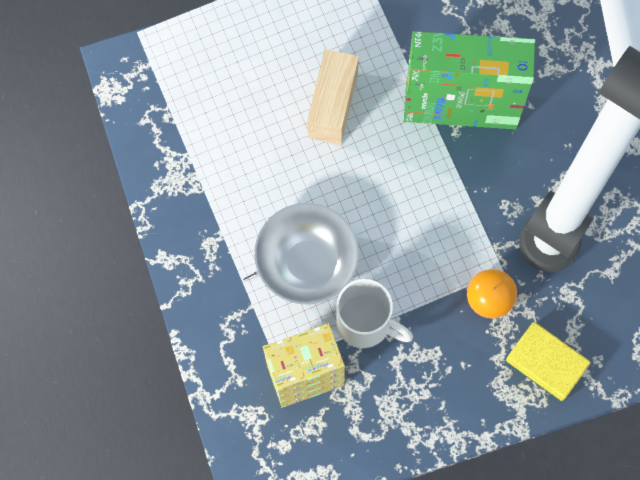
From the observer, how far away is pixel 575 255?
2.305m

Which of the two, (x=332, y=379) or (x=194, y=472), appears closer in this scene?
(x=332, y=379)

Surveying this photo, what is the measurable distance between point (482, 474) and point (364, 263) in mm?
725

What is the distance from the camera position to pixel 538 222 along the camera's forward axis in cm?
220.8

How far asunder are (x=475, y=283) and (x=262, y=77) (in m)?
0.438

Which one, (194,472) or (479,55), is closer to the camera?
(479,55)

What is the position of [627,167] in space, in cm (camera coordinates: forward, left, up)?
(236.8, -43.9, 10.3)

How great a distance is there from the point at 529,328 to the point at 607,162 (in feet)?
1.149

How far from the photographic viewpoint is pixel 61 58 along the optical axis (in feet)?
10.193

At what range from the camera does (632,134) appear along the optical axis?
1946 mm

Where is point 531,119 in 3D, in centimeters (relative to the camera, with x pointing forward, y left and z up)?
(238.7, -30.4, 17.3)

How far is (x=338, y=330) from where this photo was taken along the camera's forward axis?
230.5 cm

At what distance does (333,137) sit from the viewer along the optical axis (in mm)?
2352

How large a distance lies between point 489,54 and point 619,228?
348 millimetres

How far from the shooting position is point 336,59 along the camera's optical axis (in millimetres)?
2328

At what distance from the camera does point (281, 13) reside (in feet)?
7.968

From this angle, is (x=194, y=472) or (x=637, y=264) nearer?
(x=637, y=264)
